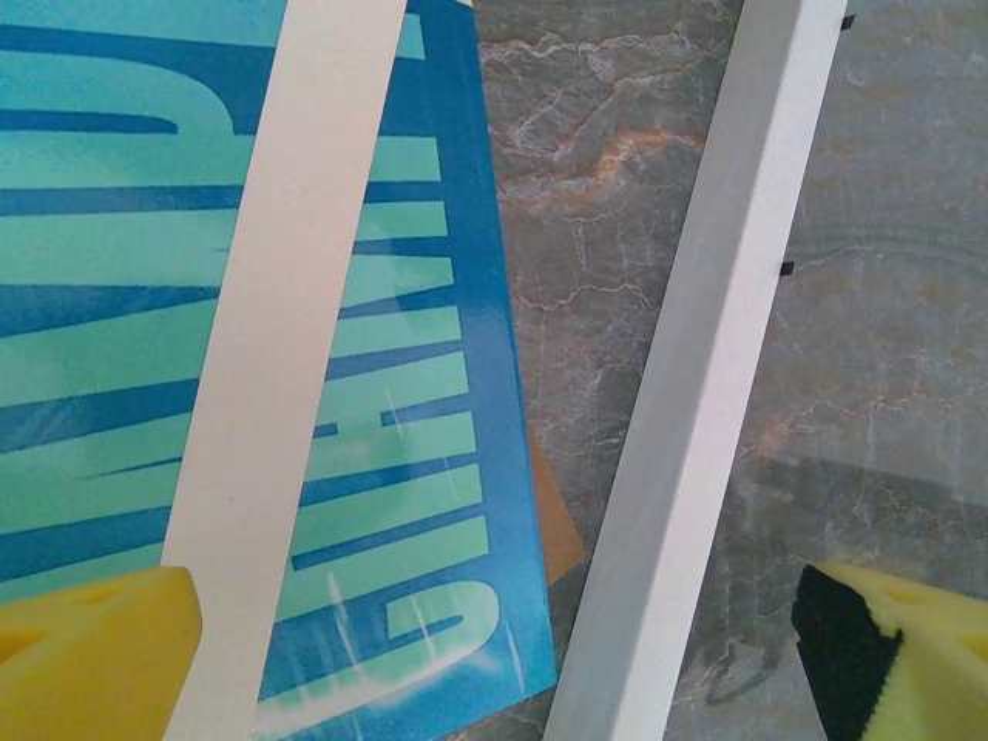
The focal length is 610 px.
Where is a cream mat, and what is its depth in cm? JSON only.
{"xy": [278, 355], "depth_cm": 13.2}
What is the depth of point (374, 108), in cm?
14.0
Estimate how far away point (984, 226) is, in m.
0.281
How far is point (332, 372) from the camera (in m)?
0.138
